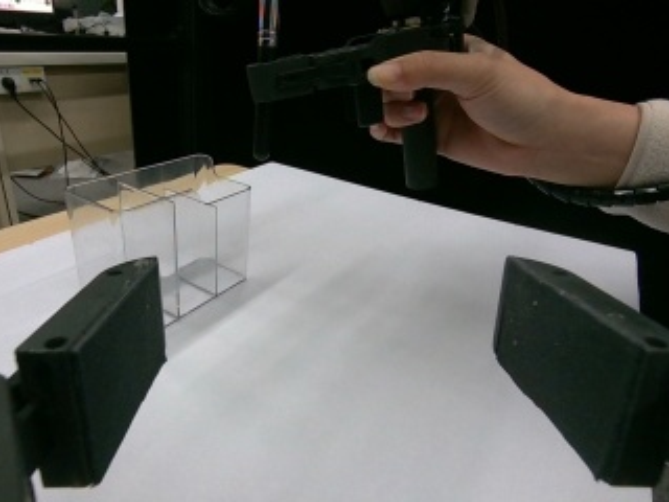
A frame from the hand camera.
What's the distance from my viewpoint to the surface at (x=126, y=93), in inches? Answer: 66.5 inches
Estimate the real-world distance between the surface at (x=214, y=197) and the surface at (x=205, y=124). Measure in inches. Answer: 47.0 inches
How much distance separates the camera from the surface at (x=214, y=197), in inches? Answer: 14.9 inches
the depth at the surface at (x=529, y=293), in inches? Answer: 3.7 inches
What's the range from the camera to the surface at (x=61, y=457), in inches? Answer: 2.7 inches
